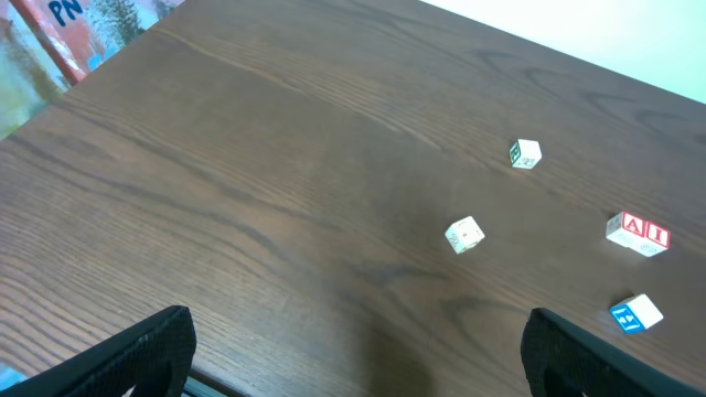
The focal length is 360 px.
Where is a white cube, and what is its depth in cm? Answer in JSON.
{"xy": [464, 235], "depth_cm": 42.5}
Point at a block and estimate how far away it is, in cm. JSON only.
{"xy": [635, 313], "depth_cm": 39.5}
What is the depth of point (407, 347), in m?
0.38
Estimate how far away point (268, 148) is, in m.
0.49
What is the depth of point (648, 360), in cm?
40.1
